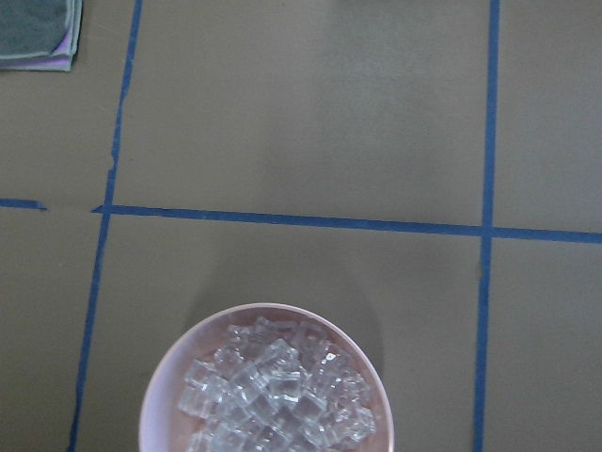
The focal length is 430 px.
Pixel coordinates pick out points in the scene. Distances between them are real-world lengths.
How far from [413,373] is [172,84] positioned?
403mm

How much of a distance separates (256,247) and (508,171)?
0.874 feet

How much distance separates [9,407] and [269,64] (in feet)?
1.543

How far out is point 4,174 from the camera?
0.509 m

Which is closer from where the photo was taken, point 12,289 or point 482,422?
point 482,422

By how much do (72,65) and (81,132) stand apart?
0.280 feet

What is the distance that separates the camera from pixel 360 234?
445 millimetres

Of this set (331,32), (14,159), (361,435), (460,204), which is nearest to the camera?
(361,435)

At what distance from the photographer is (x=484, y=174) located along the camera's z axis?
17.20 inches

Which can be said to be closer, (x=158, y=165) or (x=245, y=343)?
(x=245, y=343)

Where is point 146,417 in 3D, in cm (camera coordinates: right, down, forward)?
(-12.7, 15.7, 35.3)

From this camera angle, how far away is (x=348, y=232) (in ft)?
1.468

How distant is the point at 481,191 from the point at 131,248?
1.224ft

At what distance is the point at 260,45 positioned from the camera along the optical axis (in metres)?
0.488

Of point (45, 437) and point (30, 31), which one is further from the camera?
point (30, 31)

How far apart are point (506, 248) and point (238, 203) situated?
275 mm

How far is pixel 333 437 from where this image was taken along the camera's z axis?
0.369 meters

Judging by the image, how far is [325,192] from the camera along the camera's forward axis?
0.456 meters

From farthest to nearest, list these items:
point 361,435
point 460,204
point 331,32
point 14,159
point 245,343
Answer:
point 14,159, point 331,32, point 460,204, point 245,343, point 361,435

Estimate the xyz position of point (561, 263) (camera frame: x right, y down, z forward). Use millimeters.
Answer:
(248, 37, 417)

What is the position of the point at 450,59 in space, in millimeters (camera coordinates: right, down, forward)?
(155, -173, 457)

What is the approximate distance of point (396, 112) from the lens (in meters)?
0.457

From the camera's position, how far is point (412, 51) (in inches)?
18.26
